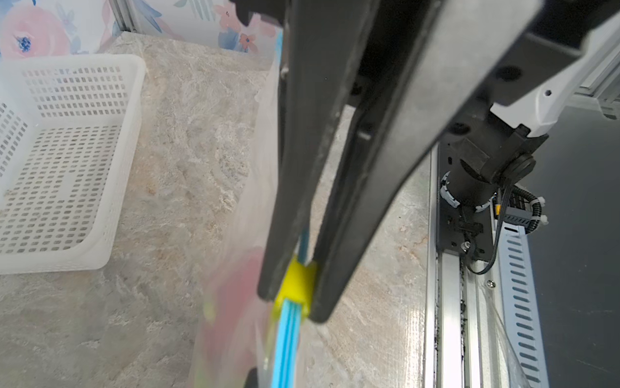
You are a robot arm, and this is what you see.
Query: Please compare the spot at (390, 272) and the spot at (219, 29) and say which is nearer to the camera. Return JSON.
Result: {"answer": "spot at (390, 272)"}
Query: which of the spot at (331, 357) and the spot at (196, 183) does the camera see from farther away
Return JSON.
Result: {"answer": "spot at (196, 183)"}
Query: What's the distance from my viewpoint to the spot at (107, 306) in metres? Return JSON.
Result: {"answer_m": 0.386}
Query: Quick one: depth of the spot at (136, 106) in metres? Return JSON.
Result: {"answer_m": 0.439}
